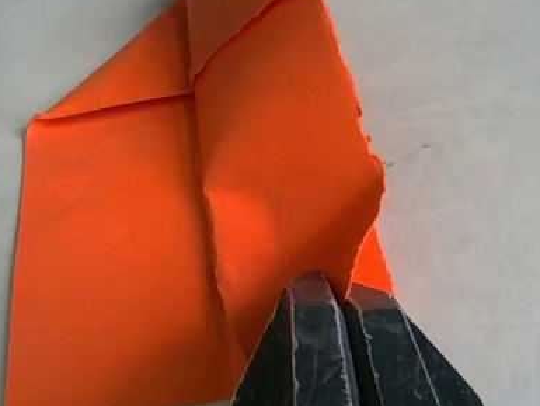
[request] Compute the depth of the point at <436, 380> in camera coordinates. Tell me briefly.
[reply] Approximately 6.6 cm.
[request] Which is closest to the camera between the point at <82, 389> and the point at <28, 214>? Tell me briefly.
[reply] The point at <82, 389>, I think.
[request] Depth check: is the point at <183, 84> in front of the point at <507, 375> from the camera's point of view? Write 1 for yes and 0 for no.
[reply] 0
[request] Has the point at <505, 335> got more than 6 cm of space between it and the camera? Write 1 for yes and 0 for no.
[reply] 1
